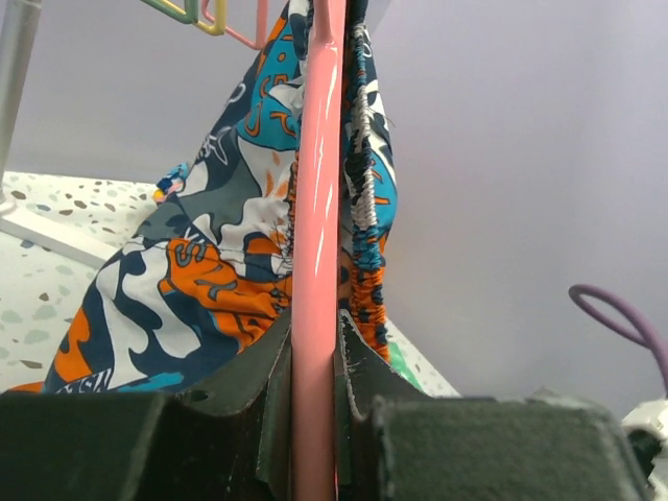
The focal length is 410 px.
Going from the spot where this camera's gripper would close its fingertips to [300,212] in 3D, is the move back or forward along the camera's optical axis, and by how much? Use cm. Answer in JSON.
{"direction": "back", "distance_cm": 3.6}

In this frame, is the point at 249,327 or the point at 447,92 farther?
the point at 447,92

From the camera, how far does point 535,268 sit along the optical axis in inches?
27.63

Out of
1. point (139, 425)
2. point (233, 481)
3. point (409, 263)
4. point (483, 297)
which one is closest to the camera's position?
point (139, 425)

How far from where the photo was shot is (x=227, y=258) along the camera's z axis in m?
0.22

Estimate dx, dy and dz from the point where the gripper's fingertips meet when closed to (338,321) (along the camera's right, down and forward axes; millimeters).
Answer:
(8, -4, -25)

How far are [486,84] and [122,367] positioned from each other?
74.0 centimetres

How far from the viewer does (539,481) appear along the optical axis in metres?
0.03

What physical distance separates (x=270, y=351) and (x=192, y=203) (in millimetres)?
152

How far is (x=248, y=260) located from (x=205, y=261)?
0.090 ft

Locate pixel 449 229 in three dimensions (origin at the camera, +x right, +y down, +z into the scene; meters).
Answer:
(0.210, -0.048, 0.788)

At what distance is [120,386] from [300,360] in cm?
17.7

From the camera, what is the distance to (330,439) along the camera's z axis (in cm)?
9.9

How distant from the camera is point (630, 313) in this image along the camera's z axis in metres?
0.60

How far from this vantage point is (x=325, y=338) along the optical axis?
10.3cm

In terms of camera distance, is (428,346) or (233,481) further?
(428,346)

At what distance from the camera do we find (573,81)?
0.65 metres

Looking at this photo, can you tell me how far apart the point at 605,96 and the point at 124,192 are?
784 mm

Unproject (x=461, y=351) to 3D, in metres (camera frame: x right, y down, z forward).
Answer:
(0.234, 0.188, 0.784)

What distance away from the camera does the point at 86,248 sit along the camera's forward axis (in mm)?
498

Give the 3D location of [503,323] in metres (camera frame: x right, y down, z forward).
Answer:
(0.296, 0.126, 0.738)

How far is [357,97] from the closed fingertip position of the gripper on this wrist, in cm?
8.5

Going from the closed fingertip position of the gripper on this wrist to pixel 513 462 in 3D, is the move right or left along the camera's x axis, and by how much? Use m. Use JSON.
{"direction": "right", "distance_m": 0.021}

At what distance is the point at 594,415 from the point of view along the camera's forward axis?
3.3cm

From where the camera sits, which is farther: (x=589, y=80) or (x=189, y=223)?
(x=589, y=80)

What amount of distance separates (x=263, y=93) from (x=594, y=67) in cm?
66.1

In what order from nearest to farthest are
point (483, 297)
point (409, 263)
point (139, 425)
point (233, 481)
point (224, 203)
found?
point (139, 425), point (233, 481), point (224, 203), point (483, 297), point (409, 263)
